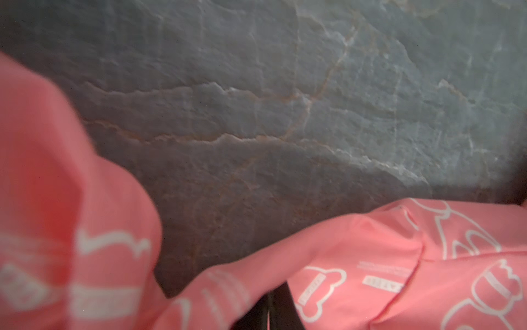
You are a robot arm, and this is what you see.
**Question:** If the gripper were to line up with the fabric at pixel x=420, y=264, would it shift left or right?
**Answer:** right

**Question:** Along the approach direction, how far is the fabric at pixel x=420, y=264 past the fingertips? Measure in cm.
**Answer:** roughly 0.6 cm

